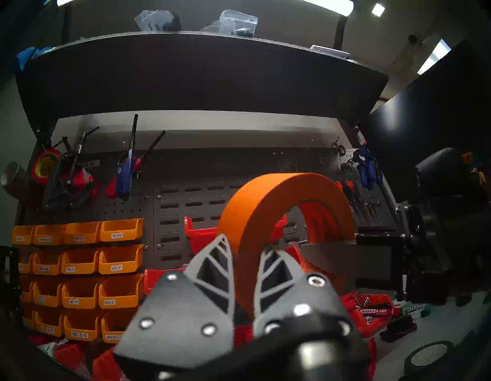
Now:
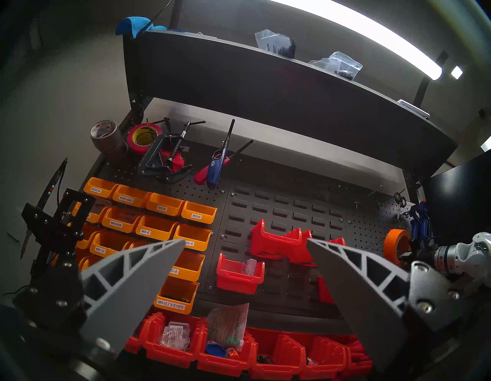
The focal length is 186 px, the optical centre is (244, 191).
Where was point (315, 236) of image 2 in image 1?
hidden
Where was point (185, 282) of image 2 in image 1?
[127, 309]
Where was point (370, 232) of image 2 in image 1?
hidden
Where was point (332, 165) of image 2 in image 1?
[265, 134]
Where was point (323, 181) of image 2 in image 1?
[255, 153]
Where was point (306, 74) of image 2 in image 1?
[200, 43]
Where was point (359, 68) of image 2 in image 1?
[255, 21]
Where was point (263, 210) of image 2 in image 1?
[197, 203]
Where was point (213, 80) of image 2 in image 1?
[105, 80]
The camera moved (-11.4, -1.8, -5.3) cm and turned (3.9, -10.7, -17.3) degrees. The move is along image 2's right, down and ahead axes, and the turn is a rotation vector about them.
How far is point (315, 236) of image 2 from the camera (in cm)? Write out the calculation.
In image 1: hidden, so can't triangulate
Depth ≈ 63.6 cm
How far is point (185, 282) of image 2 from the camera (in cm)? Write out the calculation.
In image 1: (127, 309)
Lens distortion: too large to triangulate
Depth ≈ 46.8 cm
